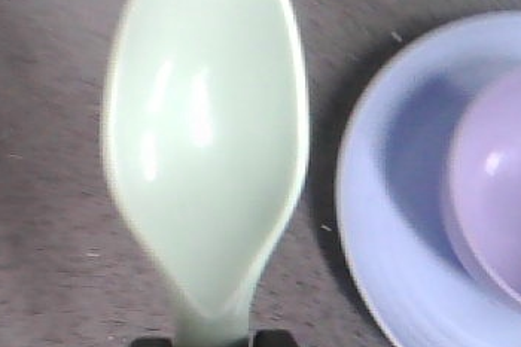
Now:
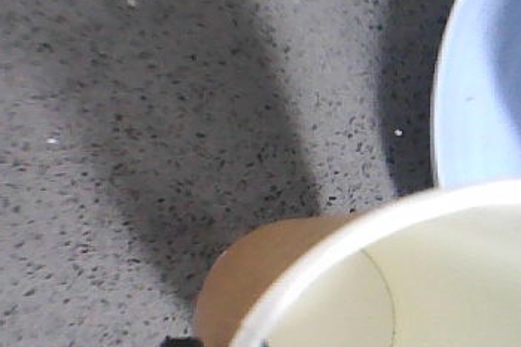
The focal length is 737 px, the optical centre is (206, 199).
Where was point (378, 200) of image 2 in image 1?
[317, 273]
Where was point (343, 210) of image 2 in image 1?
[292, 281]
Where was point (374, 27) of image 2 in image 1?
hidden
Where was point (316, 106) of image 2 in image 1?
hidden
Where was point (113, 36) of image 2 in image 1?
hidden
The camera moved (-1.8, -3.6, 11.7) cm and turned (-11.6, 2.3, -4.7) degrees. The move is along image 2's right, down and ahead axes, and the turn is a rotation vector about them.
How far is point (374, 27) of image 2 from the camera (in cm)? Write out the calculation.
Match in image 1: hidden, so can't triangulate
Estimated depth ~ 26.5 cm
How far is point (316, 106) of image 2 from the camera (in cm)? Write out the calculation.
Match in image 1: hidden, so can't triangulate
Estimated depth ~ 26.0 cm
